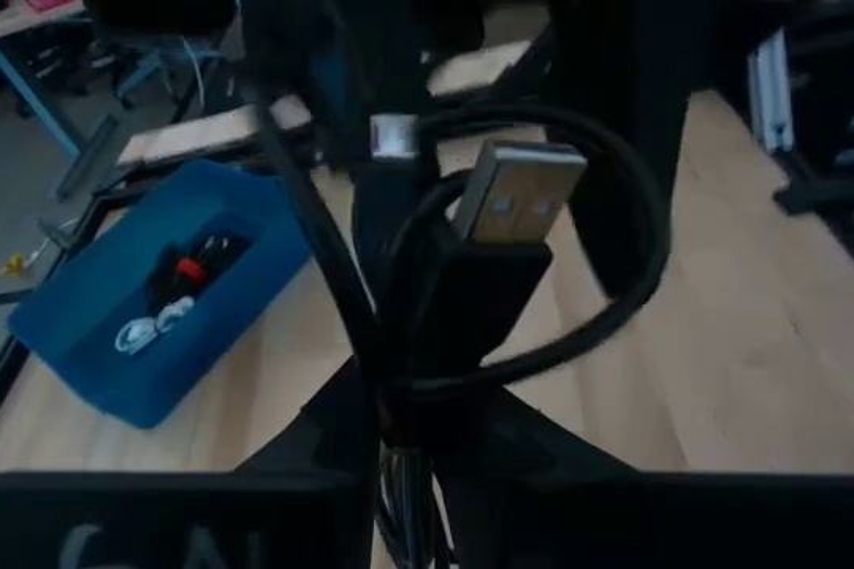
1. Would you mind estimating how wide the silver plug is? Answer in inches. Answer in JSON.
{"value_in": 0.6}
